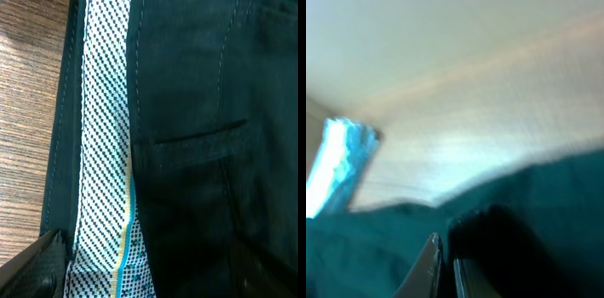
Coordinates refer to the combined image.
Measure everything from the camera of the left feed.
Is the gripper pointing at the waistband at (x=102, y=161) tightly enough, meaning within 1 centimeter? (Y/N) N.
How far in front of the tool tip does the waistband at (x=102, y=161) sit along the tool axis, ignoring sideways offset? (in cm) 1.2 centimeters.
